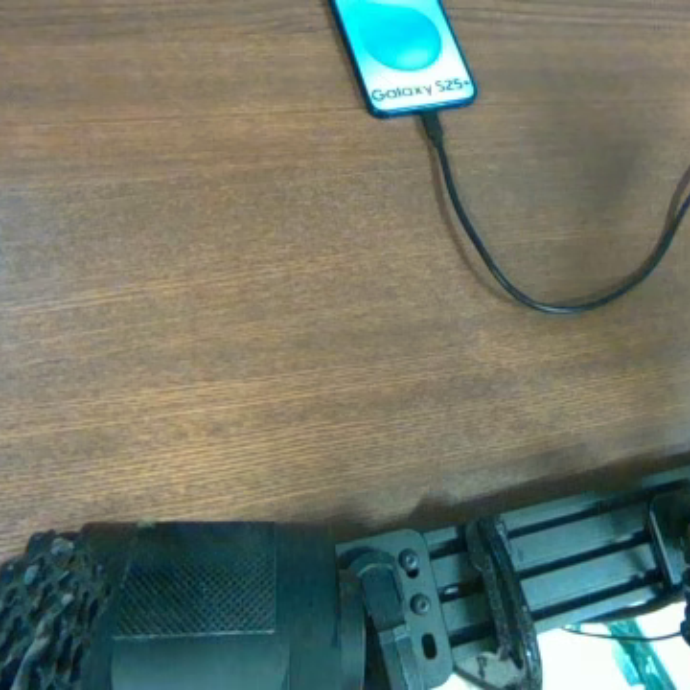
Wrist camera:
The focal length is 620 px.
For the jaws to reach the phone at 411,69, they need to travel 0.008 m right, 0.056 m up and 0.370 m forward.
